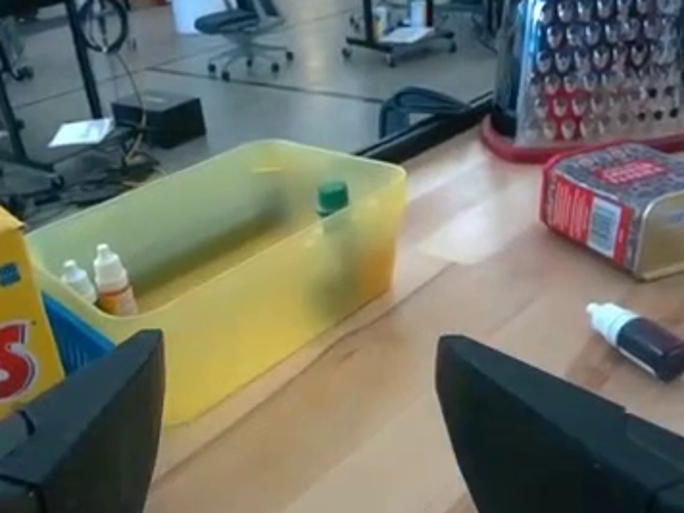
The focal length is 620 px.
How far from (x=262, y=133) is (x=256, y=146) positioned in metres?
2.82

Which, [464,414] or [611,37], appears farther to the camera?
[611,37]

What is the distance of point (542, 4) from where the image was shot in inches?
18.66

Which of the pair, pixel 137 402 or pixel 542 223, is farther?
pixel 542 223

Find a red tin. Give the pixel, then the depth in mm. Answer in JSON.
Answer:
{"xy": [640, 208], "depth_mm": 338}

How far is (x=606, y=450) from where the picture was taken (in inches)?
2.79

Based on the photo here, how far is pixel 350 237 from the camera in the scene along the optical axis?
321 mm

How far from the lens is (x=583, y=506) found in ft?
0.24

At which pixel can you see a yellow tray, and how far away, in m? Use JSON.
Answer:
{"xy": [260, 264], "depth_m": 0.277}

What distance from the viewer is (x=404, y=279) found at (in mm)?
376

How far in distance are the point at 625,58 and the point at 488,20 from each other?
12.764ft

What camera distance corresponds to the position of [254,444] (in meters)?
0.27

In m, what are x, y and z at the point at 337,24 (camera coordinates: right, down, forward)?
(-0.052, -1.846, 4.963)

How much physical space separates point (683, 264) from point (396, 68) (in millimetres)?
3738

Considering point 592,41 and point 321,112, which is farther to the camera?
point 321,112

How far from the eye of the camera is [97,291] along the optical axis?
1.068ft

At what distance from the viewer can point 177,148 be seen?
10.418 ft

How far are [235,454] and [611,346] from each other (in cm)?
18.1

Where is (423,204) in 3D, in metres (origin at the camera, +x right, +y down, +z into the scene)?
(0.057, -0.038, 0.465)
